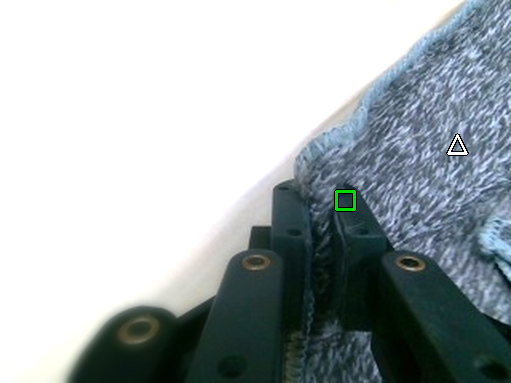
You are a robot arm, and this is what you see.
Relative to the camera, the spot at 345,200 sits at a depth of 4 inches.
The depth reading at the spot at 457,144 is 5 inches.
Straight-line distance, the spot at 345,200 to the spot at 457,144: 2 inches.
